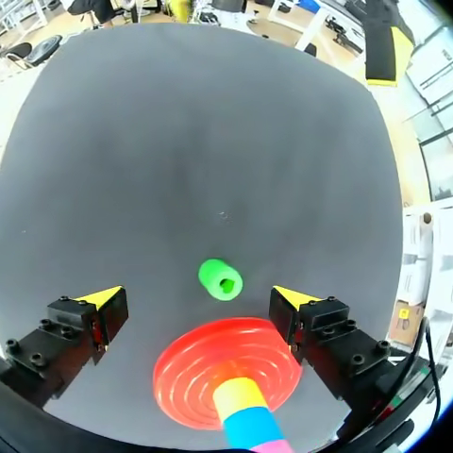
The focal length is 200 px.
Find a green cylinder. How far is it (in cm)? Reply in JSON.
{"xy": [222, 280], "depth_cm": 13.9}
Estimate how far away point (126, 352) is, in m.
0.16
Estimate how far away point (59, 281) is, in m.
0.16
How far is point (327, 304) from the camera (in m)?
0.07
